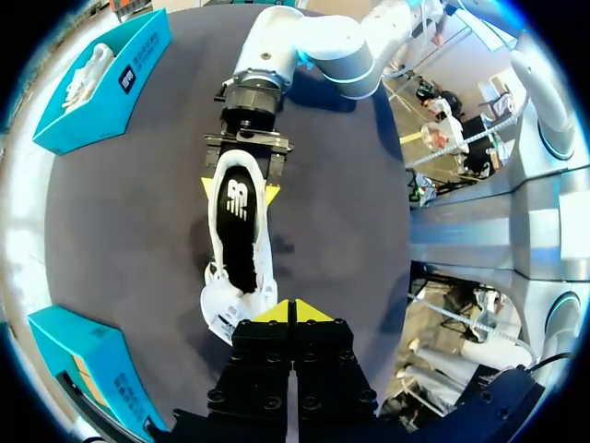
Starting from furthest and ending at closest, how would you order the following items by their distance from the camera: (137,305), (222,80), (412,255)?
1. (412,255)
2. (222,80)
3. (137,305)

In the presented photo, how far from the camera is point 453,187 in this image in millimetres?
861

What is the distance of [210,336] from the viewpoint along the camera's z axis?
0.934 feet

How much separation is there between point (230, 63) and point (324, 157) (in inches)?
12.82

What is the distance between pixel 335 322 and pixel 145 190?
0.360 metres

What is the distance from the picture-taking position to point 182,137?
293 mm

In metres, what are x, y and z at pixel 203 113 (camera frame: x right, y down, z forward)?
(-0.175, -0.220, 0.304)

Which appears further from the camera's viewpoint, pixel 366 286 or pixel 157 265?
pixel 366 286

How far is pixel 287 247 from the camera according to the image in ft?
1.072

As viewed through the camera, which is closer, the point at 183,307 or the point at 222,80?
the point at 183,307

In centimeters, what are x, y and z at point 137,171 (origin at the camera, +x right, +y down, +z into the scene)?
(-29.2, -10.3, 26.9)

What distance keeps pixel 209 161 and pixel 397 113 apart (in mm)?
1885

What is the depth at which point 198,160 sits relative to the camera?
0.983ft

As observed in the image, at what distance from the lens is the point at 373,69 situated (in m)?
0.232

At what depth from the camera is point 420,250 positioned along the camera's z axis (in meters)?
0.660

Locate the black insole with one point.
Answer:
(242, 242)

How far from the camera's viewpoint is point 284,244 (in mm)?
326

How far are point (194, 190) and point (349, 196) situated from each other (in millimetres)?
282
